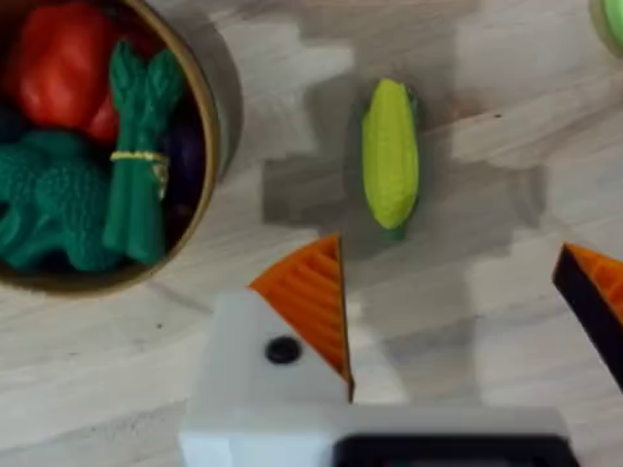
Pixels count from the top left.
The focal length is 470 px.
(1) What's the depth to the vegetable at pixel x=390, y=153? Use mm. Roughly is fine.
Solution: 269mm.
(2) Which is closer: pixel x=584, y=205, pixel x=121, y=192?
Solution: Pixel x=121, y=192.
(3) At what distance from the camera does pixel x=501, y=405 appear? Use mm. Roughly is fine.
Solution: 361mm.
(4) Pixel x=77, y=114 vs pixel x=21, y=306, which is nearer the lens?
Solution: Pixel x=77, y=114.
